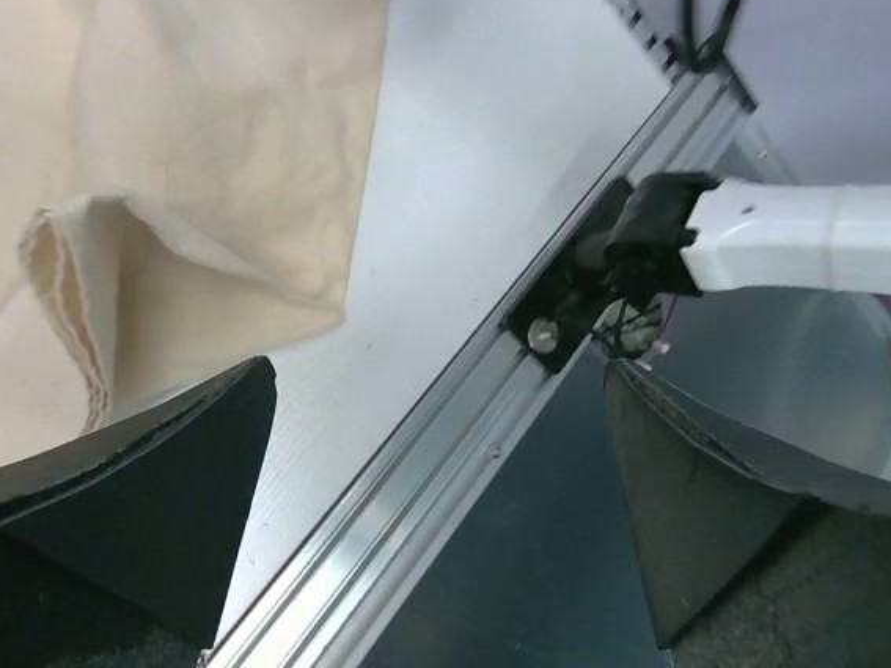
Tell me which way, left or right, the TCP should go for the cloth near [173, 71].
Left
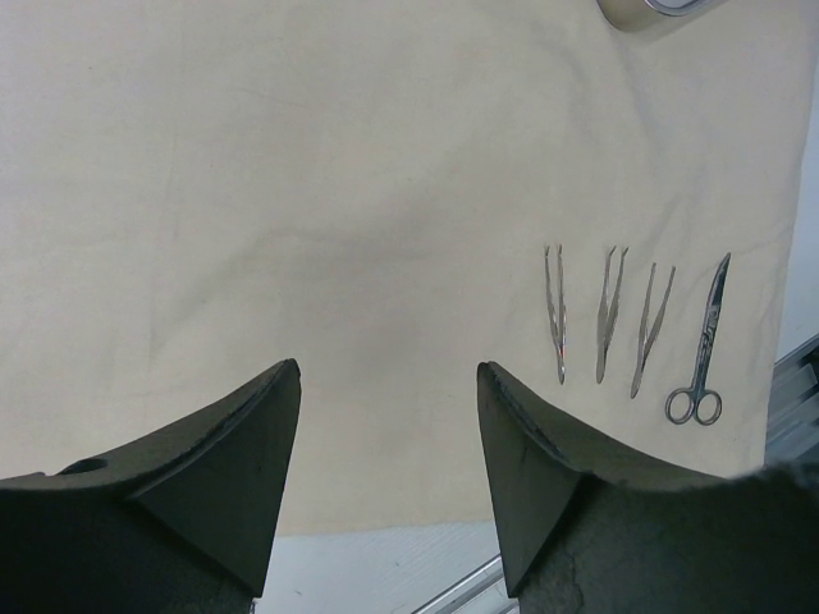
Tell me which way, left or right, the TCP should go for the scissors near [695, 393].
Right
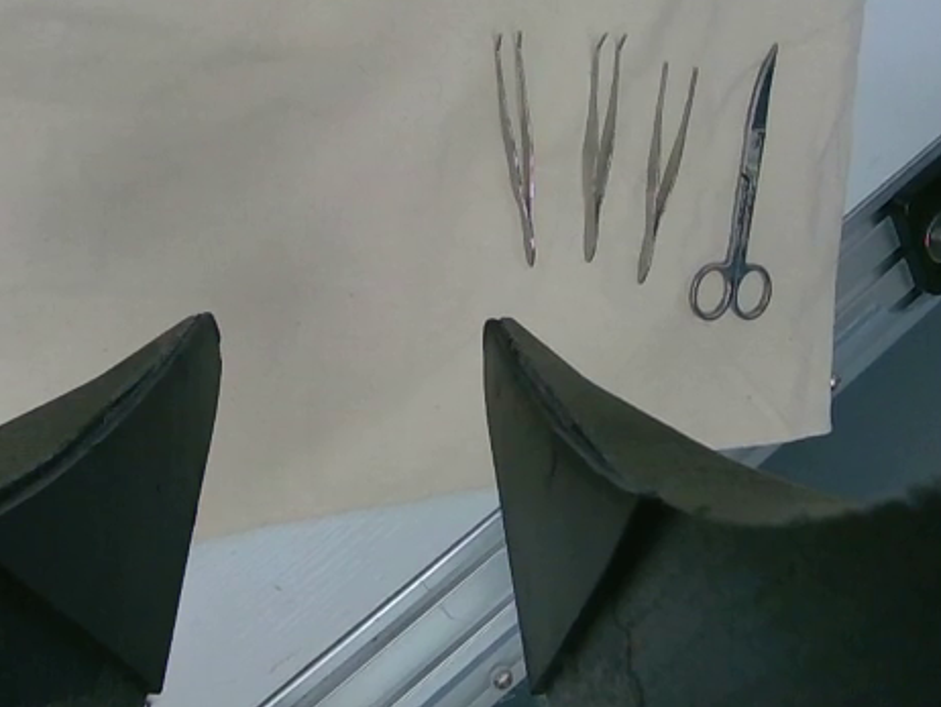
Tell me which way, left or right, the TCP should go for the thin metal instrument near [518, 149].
Right
